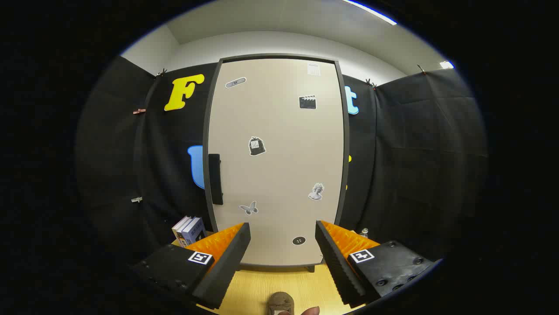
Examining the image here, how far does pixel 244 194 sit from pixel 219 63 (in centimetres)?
44.7

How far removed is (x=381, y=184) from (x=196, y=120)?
4.231 feet

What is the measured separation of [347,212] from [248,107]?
3.313ft

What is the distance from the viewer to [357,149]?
88.9 cm

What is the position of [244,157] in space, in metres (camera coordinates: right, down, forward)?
(-0.093, -0.016, 0.332)

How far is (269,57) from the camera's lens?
299 mm

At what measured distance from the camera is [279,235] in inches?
14.04

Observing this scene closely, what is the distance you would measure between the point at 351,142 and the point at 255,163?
770 mm

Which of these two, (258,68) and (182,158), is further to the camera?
(182,158)

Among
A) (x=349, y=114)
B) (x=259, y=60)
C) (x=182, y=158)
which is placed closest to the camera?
(x=259, y=60)

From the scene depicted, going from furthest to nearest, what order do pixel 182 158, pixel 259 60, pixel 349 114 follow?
pixel 349 114 > pixel 182 158 > pixel 259 60

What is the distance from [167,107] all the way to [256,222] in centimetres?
90.1

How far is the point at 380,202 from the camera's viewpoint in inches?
32.93

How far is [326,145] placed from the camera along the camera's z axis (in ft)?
1.087

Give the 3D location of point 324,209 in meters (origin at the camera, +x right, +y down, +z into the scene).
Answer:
(0.107, 0.139, 0.348)

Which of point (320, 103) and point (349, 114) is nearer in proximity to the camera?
point (320, 103)

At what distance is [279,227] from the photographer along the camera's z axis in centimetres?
35.3

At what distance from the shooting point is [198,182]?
70.3 centimetres

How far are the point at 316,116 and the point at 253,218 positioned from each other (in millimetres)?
338

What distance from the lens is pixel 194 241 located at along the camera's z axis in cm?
42.6

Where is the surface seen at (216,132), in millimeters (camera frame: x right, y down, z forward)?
(-168, -89, 324)

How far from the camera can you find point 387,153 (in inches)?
32.37
